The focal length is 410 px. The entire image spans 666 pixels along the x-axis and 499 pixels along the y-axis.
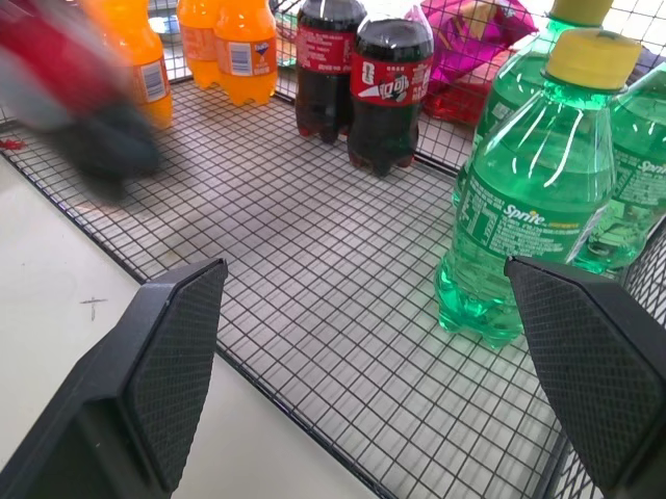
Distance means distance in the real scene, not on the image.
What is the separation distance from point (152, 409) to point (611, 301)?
3.09 inches

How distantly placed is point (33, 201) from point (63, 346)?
0.15 meters

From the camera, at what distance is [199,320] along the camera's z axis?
3.31 inches

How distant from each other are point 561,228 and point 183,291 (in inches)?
6.51

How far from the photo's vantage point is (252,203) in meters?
0.32

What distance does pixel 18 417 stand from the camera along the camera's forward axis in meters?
0.19

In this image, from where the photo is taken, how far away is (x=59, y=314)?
0.772 ft

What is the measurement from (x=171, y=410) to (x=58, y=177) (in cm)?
33.5

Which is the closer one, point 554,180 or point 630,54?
point 630,54

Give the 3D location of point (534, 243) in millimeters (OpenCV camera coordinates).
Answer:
(93, -2, 188)

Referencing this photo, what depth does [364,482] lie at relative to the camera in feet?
0.60

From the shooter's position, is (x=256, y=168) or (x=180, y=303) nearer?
(x=180, y=303)

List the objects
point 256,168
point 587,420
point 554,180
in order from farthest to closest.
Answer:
point 256,168, point 554,180, point 587,420

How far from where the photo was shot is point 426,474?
0.619 ft

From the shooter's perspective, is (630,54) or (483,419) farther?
(483,419)

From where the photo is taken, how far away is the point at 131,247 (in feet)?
0.91

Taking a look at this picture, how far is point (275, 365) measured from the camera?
22.3 cm

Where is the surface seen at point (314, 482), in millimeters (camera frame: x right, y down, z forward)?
(-7, 105, 182)

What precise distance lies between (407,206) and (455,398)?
16.5 centimetres

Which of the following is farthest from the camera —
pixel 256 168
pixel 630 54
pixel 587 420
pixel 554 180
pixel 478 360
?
pixel 256 168

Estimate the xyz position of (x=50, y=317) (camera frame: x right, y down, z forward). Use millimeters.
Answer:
(-162, 40, 233)

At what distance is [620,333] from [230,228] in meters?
0.27

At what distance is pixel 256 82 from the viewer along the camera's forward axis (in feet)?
1.40
